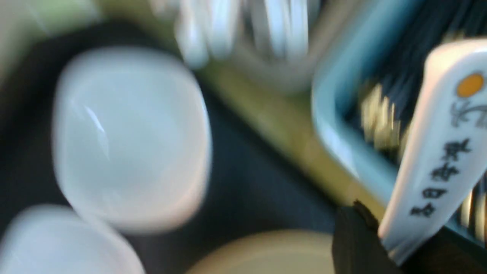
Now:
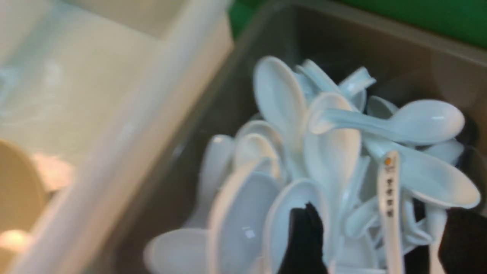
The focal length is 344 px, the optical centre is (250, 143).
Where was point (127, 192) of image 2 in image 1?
out of view
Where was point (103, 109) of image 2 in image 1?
out of view
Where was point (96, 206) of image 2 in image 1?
out of view
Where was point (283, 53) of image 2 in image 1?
out of view
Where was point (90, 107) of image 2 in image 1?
out of view
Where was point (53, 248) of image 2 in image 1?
out of view
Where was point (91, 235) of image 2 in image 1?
out of view
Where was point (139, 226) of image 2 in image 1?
out of view
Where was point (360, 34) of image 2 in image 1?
out of view
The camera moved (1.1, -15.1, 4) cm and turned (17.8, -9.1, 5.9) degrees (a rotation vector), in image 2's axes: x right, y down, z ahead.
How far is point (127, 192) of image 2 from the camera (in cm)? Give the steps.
Same point in image 1: out of view, so can't triangulate
Estimated depth ≈ 27.9 cm
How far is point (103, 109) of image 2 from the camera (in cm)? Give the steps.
Same point in image 1: out of view, so can't triangulate
Estimated depth ≈ 43.9 cm
